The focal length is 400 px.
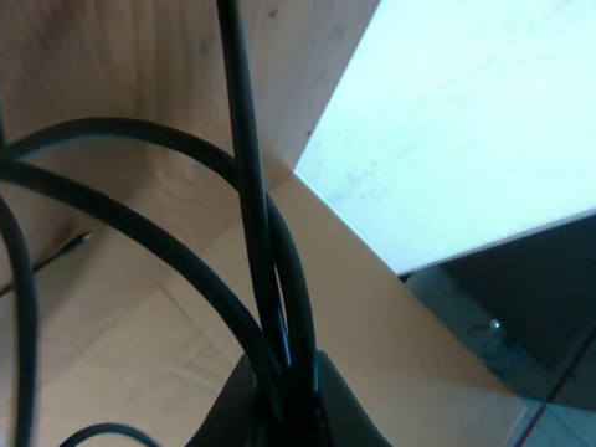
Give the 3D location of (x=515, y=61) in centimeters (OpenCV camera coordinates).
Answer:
(22.8, -17.0, 43.6)

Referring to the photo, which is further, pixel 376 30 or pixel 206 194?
pixel 206 194

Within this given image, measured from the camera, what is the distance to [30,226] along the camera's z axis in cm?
29.5

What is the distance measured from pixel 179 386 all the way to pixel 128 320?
0.165 m

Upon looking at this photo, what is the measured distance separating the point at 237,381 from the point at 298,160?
0.847 meters

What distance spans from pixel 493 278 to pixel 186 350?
1.383m

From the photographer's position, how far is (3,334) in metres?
0.428

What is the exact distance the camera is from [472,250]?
715mm

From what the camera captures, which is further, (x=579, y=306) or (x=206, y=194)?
(x=579, y=306)

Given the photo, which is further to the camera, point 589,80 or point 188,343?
point 188,343

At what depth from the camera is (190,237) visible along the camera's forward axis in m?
0.746

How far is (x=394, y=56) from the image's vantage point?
538mm

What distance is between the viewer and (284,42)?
381 mm

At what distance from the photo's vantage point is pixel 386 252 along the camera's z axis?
929 millimetres

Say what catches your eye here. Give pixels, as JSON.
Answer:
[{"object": "black cables", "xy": [258, 236]}]

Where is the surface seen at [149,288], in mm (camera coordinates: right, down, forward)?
(-290, 127, 767)

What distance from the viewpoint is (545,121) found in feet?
1.519

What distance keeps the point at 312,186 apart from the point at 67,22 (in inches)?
31.00
